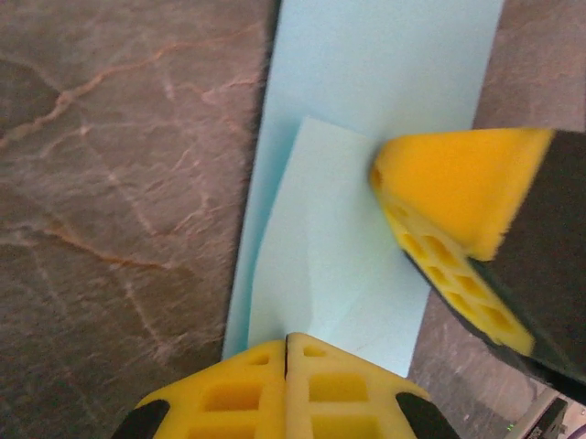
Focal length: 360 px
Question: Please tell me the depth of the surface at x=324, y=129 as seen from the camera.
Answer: Somewhere near 3.6 inches.

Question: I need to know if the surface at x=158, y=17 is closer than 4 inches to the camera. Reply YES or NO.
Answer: YES

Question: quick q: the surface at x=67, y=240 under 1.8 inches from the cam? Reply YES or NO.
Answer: NO

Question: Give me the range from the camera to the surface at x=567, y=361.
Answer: It's 3.0 inches away.

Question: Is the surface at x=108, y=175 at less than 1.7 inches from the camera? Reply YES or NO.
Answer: NO

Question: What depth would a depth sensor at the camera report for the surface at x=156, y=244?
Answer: That's 2.8 inches.

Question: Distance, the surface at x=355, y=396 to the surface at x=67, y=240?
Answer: About 2.4 inches apart.

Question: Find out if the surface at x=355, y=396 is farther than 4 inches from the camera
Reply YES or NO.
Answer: NO

